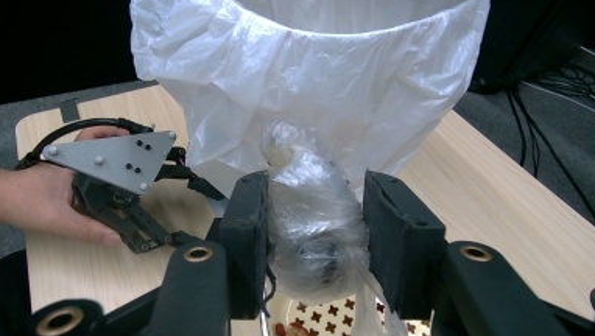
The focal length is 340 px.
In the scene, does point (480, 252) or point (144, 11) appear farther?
point (144, 11)

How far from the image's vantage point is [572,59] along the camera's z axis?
6.235ft

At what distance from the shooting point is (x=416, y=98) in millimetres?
239

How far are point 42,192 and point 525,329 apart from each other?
13.62 inches

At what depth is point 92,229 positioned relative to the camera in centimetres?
28.7

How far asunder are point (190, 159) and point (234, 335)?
166mm

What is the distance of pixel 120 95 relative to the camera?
19.23 inches

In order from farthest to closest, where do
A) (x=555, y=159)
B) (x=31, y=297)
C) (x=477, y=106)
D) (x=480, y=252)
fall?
(x=477, y=106)
(x=555, y=159)
(x=31, y=297)
(x=480, y=252)

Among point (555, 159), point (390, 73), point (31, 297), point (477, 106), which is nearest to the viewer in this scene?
point (390, 73)

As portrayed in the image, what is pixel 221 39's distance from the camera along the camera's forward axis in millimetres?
194

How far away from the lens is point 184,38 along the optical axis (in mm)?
215

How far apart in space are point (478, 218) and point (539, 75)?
5.931 feet

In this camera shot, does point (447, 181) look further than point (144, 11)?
Yes

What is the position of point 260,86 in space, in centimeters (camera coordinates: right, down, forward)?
(-2.1, -4.7, 19.7)

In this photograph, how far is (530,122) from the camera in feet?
5.206

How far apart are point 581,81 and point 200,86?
2.298m

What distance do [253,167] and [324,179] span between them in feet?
0.550

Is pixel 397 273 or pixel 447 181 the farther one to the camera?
pixel 447 181

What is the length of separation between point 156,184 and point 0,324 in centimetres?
20.9

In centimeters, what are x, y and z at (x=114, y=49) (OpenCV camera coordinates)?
(-62.4, -40.6, 113.7)

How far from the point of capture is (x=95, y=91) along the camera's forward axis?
1.212 meters

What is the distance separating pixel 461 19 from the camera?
229mm

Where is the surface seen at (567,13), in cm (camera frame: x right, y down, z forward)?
(109.4, -62.8, 141.2)
